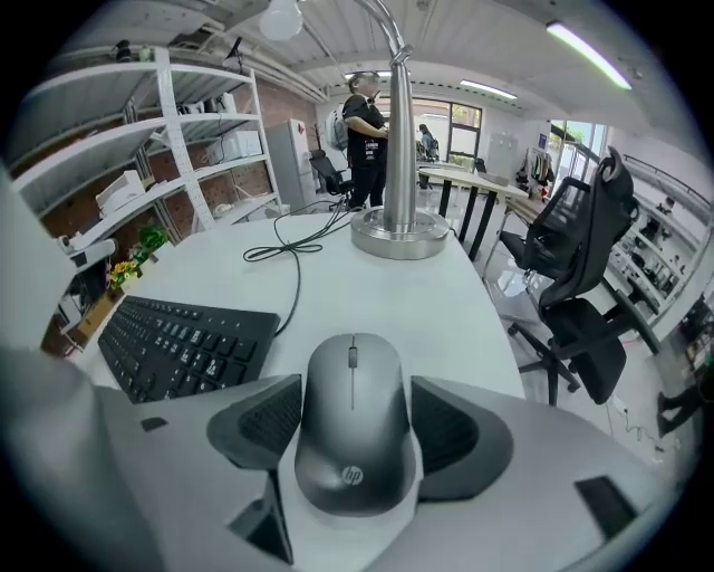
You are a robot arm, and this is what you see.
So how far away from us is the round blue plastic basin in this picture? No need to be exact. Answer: No round blue plastic basin in view, so I can't say.
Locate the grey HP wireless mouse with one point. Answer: (353, 420)
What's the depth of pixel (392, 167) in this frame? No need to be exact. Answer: 7 inches
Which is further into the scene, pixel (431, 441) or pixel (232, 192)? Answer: pixel (232, 192)
